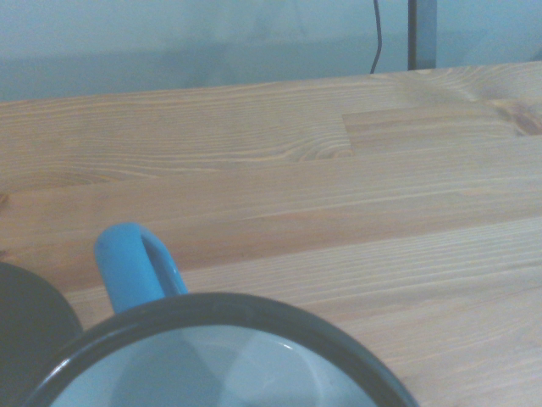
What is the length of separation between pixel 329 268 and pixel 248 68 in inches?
22.80

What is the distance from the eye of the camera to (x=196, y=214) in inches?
16.19

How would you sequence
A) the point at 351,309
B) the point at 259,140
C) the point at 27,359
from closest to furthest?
the point at 27,359 < the point at 351,309 < the point at 259,140

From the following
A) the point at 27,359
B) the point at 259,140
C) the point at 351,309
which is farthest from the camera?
the point at 259,140

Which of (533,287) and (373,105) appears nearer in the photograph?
(533,287)

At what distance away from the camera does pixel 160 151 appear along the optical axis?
0.431m

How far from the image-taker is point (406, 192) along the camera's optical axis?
445 millimetres

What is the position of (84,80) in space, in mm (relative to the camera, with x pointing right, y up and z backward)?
(-302, 213, -848)

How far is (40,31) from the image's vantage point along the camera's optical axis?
0.756 metres

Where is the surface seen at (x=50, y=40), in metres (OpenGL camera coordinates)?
(-0.326, 0.253, -0.772)

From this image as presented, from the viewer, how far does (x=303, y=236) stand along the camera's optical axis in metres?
0.414

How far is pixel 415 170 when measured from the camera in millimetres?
456

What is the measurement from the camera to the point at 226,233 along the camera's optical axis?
407 mm

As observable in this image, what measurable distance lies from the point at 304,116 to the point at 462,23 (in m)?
0.582

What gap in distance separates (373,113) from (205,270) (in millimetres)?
218

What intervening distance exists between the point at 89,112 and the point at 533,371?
16.13 inches

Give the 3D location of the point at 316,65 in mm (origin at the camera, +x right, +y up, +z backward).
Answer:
(86, 259, -925)

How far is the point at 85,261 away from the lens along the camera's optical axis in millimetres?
383

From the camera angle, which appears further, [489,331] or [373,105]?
[373,105]

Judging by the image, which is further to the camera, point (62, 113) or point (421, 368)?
point (62, 113)

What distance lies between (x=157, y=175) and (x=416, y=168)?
0.739 ft

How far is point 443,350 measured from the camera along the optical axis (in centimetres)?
38.8

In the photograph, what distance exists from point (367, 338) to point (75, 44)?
0.647 metres
